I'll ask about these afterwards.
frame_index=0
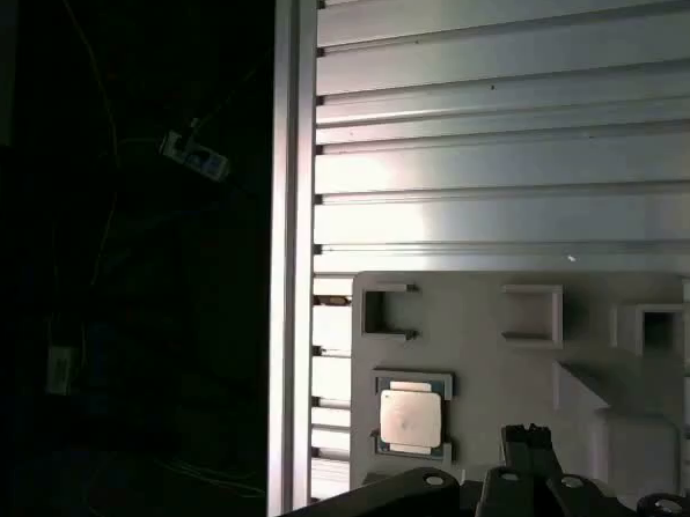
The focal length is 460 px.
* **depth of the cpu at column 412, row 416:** 313 mm
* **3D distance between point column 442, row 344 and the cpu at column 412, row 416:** 55 mm
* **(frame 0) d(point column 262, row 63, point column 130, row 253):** 674 mm
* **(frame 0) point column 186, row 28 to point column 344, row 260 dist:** 1287 mm
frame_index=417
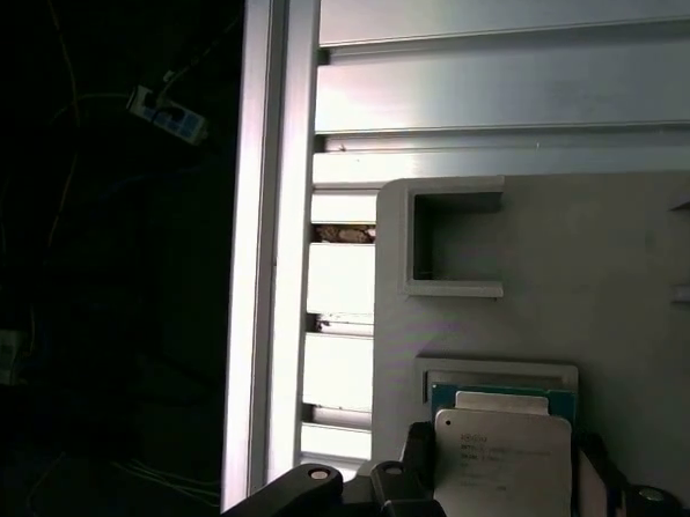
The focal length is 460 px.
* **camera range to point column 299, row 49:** 205 mm
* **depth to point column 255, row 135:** 206 mm
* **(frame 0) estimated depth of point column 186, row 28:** 1349 mm
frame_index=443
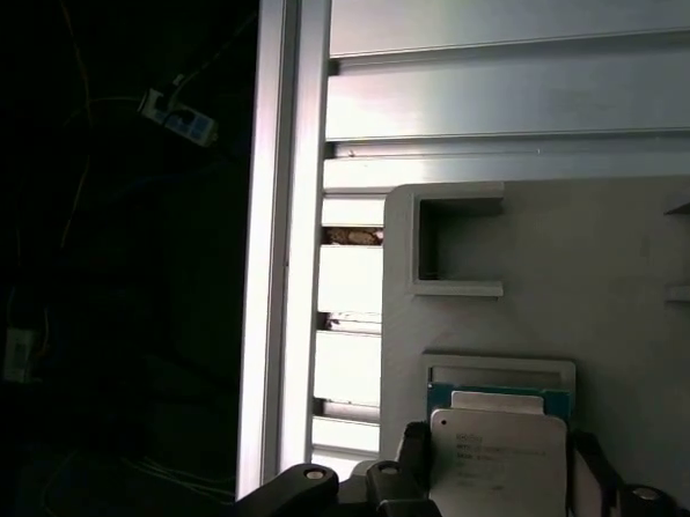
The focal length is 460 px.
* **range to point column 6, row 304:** 1303 mm
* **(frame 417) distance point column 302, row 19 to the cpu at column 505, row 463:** 194 mm
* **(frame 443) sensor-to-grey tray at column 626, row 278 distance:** 168 mm
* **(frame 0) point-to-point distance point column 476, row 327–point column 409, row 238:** 79 mm
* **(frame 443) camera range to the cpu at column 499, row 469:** 135 mm
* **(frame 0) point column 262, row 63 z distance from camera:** 1262 mm
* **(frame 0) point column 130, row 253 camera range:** 1368 mm
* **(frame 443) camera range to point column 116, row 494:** 1148 mm
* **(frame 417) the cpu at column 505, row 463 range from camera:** 136 mm
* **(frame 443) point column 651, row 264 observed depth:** 166 mm
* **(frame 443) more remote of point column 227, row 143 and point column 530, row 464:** point column 227, row 143
